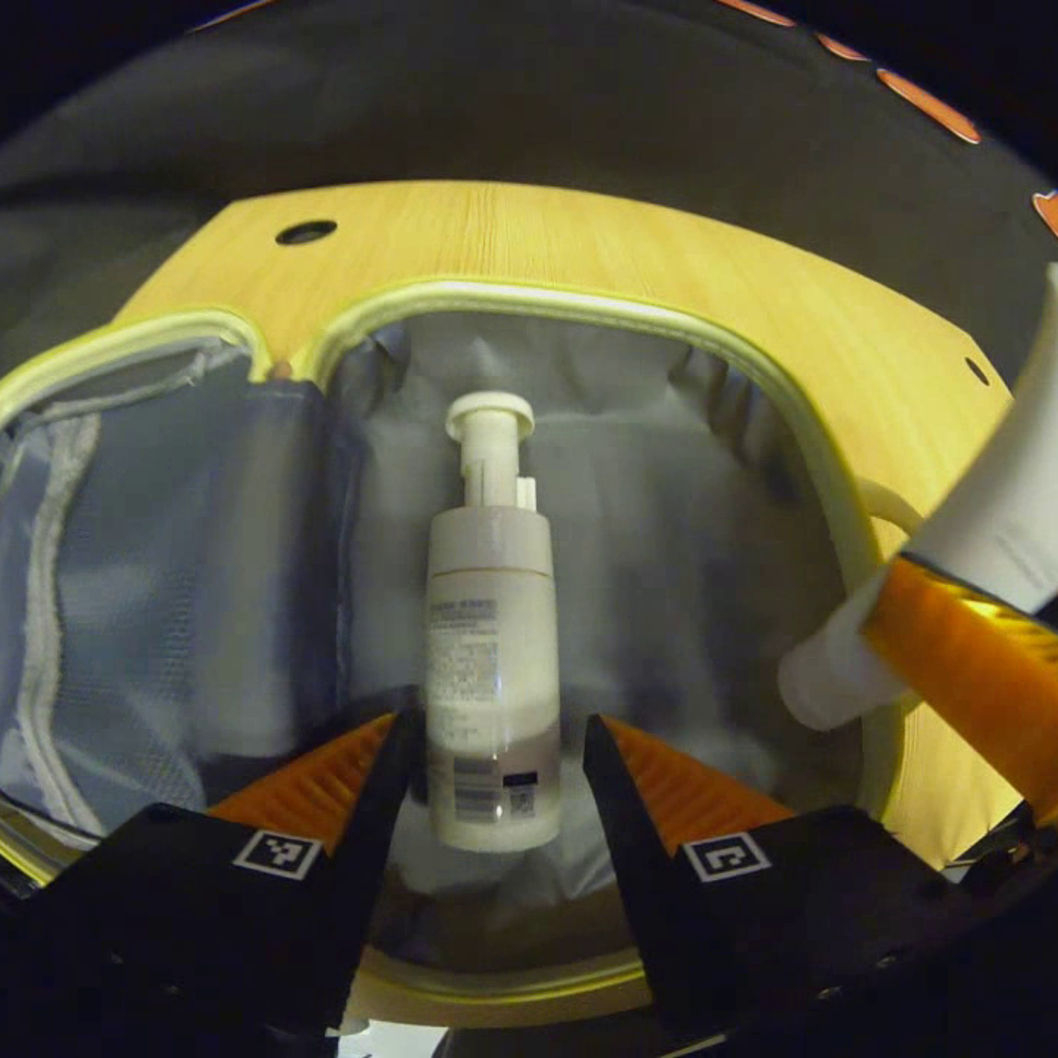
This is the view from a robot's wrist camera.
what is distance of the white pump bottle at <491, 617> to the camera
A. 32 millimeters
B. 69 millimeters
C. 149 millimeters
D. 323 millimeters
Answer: C
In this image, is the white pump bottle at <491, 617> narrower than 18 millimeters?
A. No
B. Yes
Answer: A
